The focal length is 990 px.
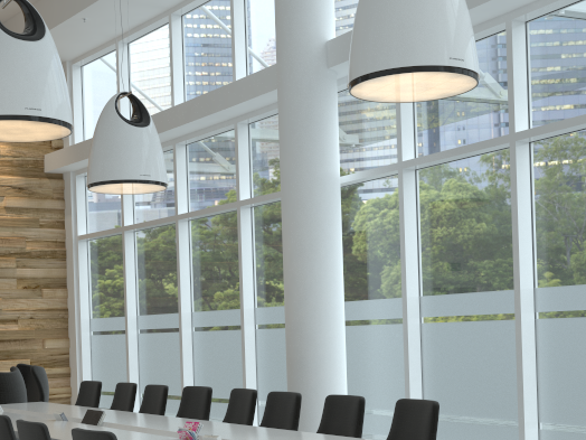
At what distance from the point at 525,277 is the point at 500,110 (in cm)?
162

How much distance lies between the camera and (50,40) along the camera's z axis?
7.69 metres

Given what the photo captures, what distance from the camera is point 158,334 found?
49.0 feet

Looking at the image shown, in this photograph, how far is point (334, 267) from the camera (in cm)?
1074

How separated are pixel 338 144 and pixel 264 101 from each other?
1681 mm

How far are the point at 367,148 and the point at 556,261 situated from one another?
119 inches

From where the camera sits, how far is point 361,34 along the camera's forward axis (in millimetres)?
6656

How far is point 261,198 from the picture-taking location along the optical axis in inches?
497

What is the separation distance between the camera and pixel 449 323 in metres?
10.00

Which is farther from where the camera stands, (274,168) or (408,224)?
(274,168)

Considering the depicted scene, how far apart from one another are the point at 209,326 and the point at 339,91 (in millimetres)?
4024

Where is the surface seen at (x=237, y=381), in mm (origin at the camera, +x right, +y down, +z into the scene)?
(-745, 2167, 13217)

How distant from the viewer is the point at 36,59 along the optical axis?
7.47m

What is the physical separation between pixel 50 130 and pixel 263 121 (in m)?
5.48

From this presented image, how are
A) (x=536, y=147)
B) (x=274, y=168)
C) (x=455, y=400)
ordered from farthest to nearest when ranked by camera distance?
(x=274, y=168), (x=455, y=400), (x=536, y=147)

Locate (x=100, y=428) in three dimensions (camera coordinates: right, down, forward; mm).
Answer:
(-1584, 1701, 7965)

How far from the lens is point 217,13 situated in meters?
13.9

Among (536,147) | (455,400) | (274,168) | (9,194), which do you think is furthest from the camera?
(9,194)

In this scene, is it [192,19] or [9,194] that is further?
[9,194]

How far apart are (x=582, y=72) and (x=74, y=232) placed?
33.4 ft

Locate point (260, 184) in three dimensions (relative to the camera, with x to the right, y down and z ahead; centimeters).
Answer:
(-43, -45, 1296)

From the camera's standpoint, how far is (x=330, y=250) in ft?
35.2

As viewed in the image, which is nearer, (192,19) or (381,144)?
(381,144)
